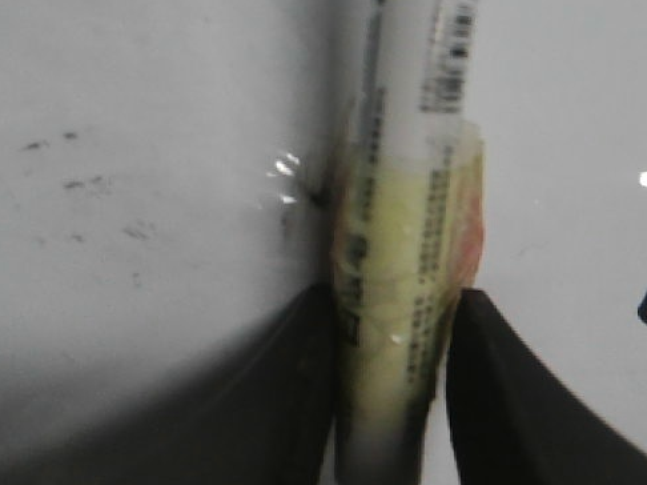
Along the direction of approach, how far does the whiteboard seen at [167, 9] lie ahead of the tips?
1.7 cm.
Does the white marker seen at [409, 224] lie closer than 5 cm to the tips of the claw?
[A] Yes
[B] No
A
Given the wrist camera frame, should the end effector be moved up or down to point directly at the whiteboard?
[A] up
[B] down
A
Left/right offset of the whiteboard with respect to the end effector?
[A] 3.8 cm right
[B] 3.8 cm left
B
